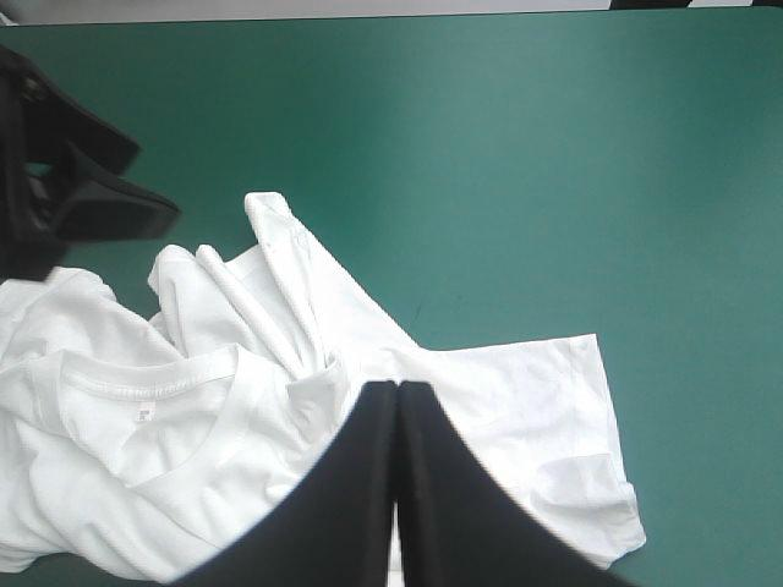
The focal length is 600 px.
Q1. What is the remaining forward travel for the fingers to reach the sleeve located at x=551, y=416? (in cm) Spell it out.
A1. twenty-eight centimetres

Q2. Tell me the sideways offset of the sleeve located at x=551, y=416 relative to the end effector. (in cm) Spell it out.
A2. right: twelve centimetres

